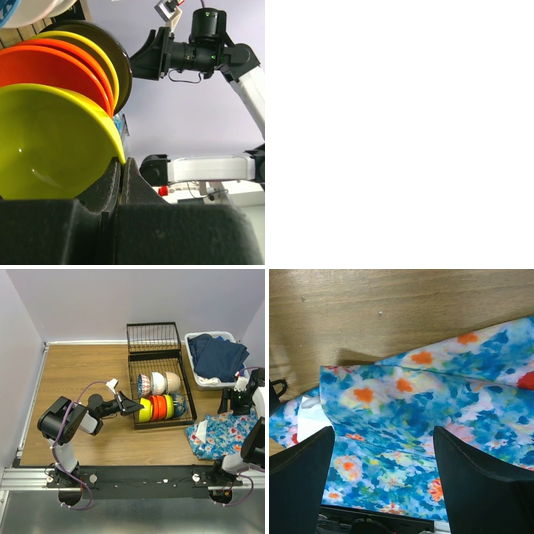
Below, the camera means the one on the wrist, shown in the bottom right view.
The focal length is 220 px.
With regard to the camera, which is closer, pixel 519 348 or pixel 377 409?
pixel 519 348

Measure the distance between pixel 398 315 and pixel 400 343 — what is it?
2.4 centimetres

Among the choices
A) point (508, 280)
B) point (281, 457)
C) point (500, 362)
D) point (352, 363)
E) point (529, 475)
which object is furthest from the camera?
point (352, 363)

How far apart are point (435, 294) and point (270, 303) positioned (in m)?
0.150

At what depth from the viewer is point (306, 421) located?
0.753ft

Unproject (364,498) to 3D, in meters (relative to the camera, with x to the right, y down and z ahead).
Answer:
(-0.047, 0.123, 0.271)

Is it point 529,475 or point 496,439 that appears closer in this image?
point 529,475

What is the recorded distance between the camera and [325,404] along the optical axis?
0.644 feet

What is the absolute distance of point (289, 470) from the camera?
3.21 inches

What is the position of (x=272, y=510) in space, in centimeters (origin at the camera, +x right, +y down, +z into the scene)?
(-4.3, 3.7, 7.0)

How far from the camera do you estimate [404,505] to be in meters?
0.274

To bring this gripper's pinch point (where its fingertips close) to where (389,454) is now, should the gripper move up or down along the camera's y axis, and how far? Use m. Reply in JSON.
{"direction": "down", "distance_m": 0.040}

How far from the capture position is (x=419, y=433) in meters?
0.208

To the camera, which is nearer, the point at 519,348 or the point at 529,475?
the point at 529,475

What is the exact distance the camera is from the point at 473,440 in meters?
0.218

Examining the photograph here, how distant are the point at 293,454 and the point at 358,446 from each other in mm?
159

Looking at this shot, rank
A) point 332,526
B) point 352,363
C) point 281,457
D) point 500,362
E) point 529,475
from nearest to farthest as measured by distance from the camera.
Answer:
point 529,475 → point 281,457 → point 500,362 → point 352,363 → point 332,526

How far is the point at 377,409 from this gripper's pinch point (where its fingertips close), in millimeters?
51

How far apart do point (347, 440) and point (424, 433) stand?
0.093 metres

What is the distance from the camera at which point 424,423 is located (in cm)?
20.8

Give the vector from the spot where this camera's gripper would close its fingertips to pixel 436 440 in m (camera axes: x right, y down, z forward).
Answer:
(0.035, 0.003, -0.013)

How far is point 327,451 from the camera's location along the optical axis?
0.130 m

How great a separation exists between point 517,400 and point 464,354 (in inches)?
2.38

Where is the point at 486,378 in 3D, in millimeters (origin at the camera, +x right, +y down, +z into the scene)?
(75, -21, 197)

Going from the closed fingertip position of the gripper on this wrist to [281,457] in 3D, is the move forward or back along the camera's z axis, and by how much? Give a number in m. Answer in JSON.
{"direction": "back", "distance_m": 0.059}

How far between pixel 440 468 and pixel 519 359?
11.4 cm

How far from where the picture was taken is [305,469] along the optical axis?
0.096 m
